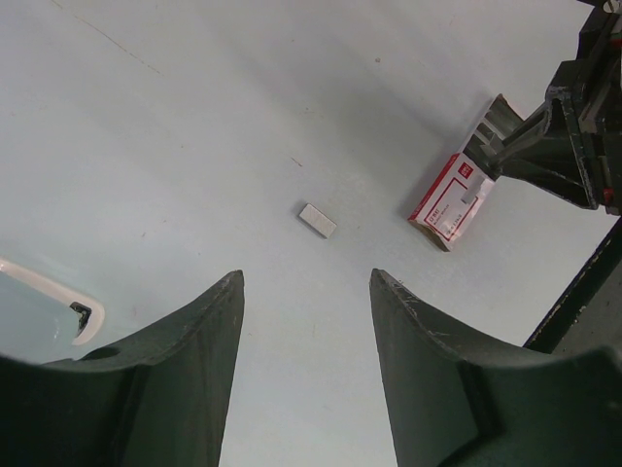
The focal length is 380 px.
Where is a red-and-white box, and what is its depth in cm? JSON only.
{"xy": [450, 204], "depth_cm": 29.5}
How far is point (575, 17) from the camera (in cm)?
34.8
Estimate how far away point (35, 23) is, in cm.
24.1
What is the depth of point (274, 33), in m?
0.279
